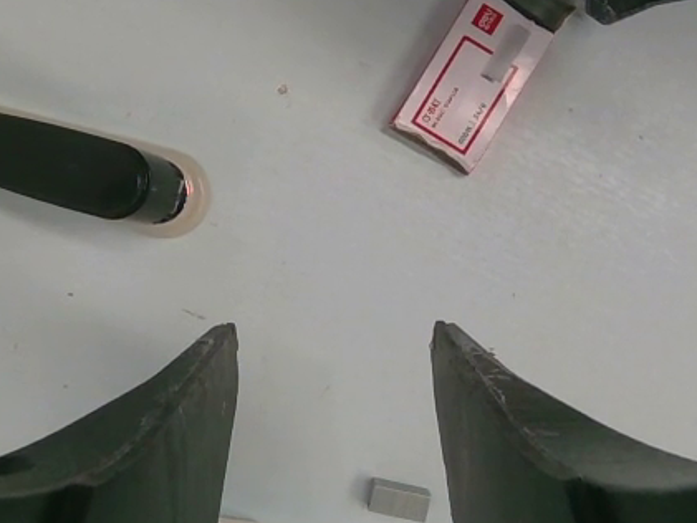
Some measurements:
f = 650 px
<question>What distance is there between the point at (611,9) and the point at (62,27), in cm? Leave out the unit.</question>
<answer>22.7</answer>
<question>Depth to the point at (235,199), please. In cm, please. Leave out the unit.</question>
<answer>28.1</answer>
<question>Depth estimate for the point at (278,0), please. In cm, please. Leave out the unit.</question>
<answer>27.4</answer>
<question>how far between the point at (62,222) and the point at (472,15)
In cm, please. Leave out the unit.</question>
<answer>19.6</answer>
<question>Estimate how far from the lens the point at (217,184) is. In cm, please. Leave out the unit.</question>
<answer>28.1</answer>
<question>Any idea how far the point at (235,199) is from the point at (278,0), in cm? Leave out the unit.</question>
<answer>8.6</answer>
